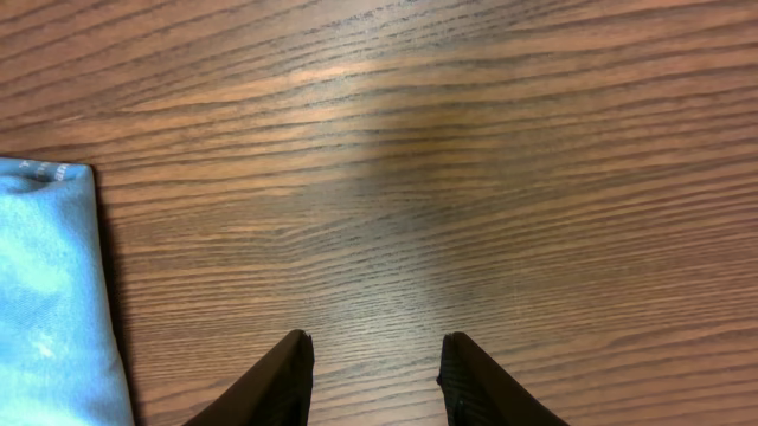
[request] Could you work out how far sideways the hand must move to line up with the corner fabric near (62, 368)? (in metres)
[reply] 0.18 m left.
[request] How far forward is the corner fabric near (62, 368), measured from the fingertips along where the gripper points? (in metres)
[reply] 0.09 m.
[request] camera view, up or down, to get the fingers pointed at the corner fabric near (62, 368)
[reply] Down.
